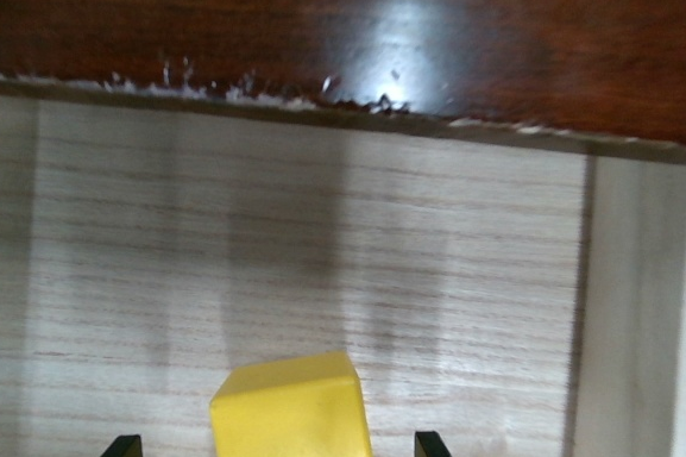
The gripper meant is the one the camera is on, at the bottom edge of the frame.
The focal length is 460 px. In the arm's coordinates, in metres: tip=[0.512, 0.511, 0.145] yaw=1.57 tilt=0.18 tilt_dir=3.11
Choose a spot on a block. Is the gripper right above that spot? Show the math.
Block: at (299, 448)
Spot straight below the gripper: (279, 440)
Gap right in the picture ≈ 0.007 m
Gap up in the picture ≈ 0.003 m
Picture right, in the arm's axes = (cos(yaw), sin(yaw)) = (cos(1.57), sin(1.57)) = (0.001, 1.000)
Picture up, in the arm's axes = (-sin(yaw), cos(yaw)) = (-1.000, 0.001)
Move = gap right × picture right + gap up × picture up = 0.007 × (0.001, 1.000) + 0.003 × (-1.000, 0.001) = (-0.003, 0.007) m
Target = tip + move = (0.512, 0.511) + (-0.003, 0.007) = (0.509, 0.518) m
Length of the move = √((-0.003)² + 0.007²) = 0.008 m
Lined up (within 0.02 m)? 0.008 < 0.02, so yes
